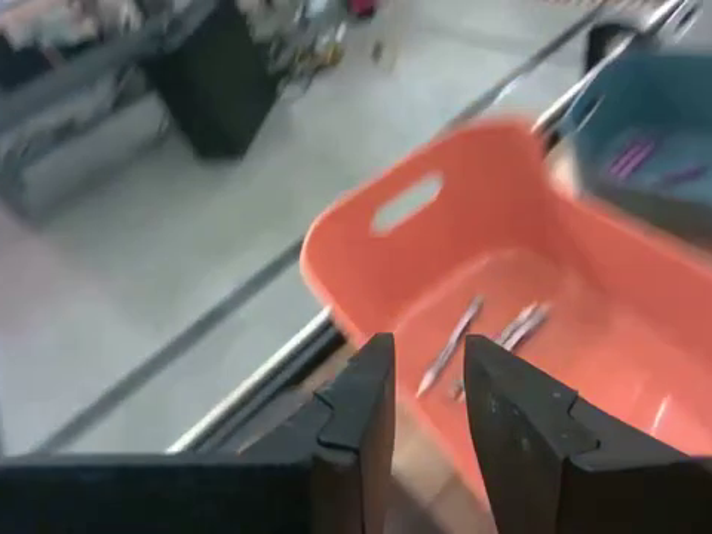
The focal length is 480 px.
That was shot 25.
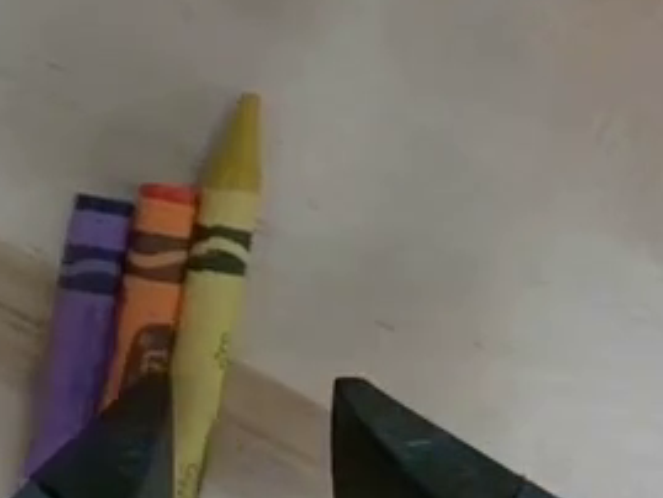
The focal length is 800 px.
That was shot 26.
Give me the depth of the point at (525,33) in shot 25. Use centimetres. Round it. 234 cm
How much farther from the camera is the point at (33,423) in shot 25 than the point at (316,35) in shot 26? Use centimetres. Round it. 155 cm
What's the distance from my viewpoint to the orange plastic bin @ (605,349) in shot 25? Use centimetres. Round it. 31 cm
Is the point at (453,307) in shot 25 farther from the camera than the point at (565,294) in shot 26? Yes
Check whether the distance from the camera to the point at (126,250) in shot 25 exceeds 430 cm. No
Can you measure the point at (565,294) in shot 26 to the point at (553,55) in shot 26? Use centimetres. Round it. 4 cm
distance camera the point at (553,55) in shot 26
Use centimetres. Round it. 13 cm
